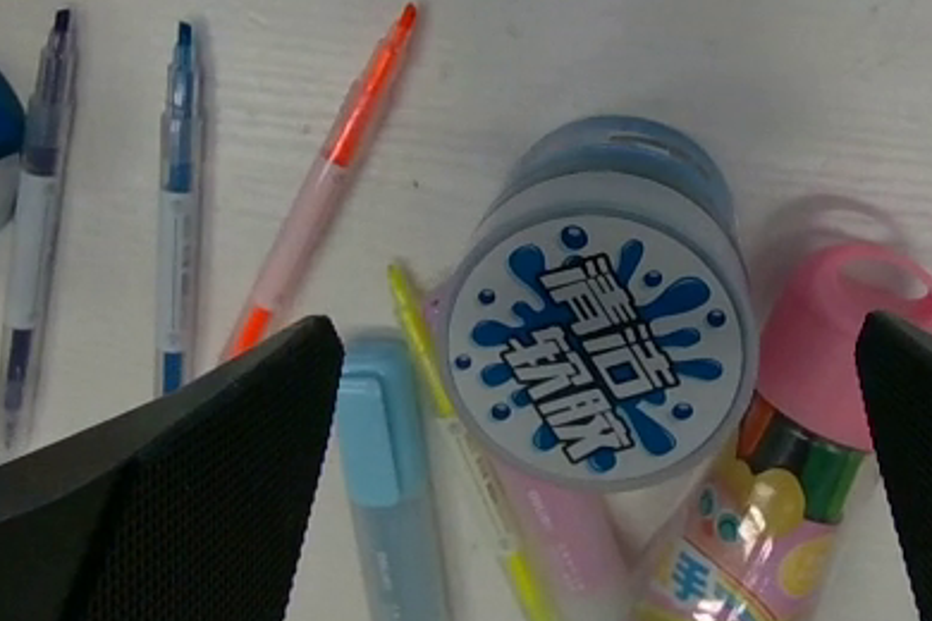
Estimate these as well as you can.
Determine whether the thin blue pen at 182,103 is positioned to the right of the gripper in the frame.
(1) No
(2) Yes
1
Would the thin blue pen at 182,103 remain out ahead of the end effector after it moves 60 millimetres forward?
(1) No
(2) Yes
2
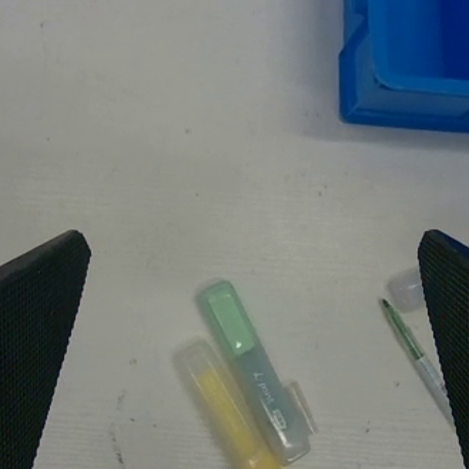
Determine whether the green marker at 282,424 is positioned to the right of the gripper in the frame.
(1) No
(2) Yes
2
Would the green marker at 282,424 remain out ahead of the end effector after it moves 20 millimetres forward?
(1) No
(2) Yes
2
